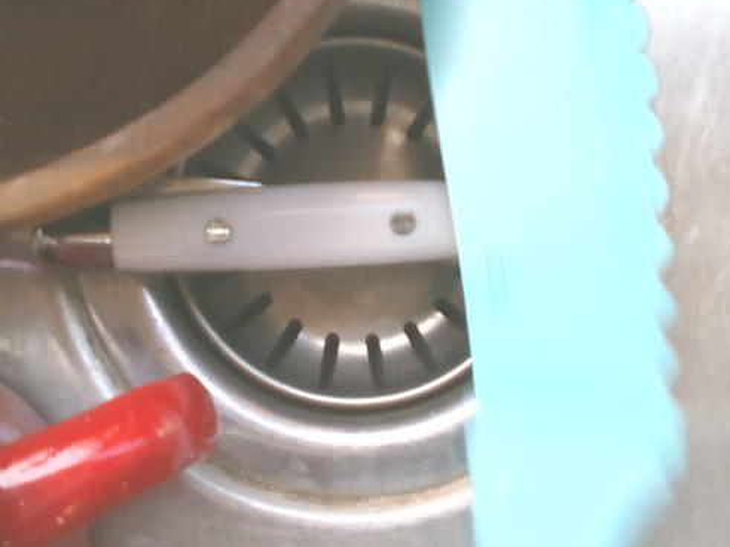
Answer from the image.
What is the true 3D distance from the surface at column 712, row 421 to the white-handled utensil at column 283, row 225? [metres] They're about 0.099 m apart.
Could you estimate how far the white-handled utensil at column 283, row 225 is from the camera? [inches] The white-handled utensil at column 283, row 225 sits about 6.6 in away.
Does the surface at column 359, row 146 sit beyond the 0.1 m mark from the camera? yes
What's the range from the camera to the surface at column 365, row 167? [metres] Maybe 0.194 m.
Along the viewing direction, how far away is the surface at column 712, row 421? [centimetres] It's 19.1 cm away.
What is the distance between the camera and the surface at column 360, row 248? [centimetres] Roughly 16.8 cm from the viewpoint.
